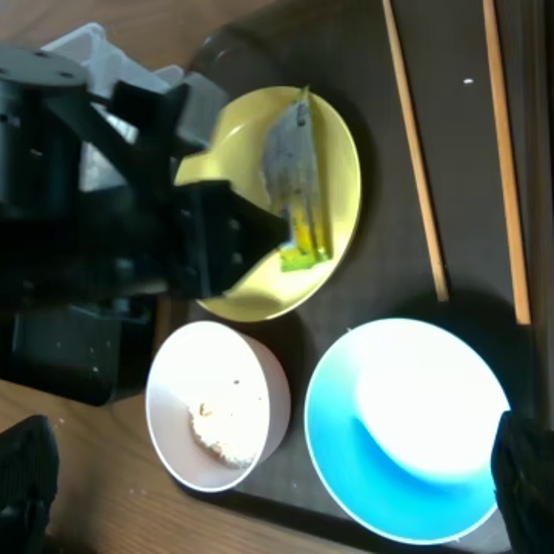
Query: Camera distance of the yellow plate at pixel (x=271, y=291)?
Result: Looking through the camera, the yellow plate at pixel (x=271, y=291) is about 39 cm away.
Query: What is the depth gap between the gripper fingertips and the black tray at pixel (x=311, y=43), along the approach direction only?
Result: Ignoring sideways offset, the black tray at pixel (x=311, y=43) is ahead of the fingertips along the approach axis by 36 cm.
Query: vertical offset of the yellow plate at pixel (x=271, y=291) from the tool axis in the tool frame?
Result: In the gripper frame, the vertical correction needed to align with the yellow plate at pixel (x=271, y=291) is 10 cm down.
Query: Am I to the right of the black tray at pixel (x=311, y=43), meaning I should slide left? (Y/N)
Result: N.
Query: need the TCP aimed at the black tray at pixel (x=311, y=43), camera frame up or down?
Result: In the wrist camera frame, the gripper points at the black tray at pixel (x=311, y=43) by going up.
